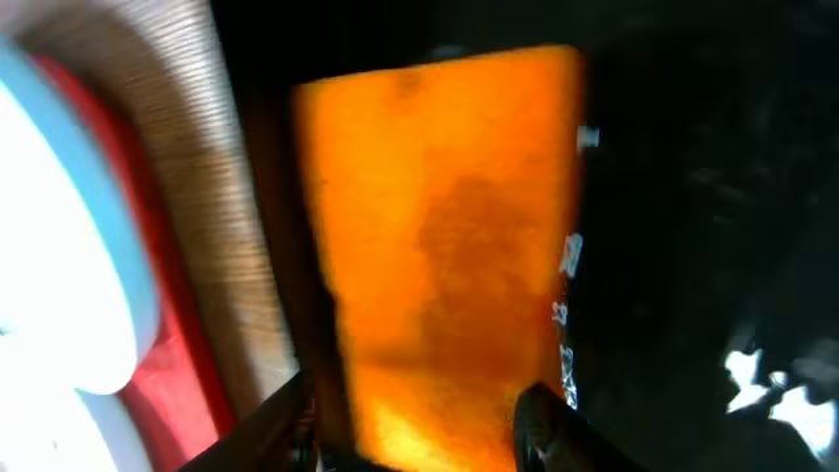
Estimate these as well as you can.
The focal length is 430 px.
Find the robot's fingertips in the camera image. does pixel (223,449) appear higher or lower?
lower
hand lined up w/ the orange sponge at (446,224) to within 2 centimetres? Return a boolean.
false
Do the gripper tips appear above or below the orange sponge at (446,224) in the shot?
below
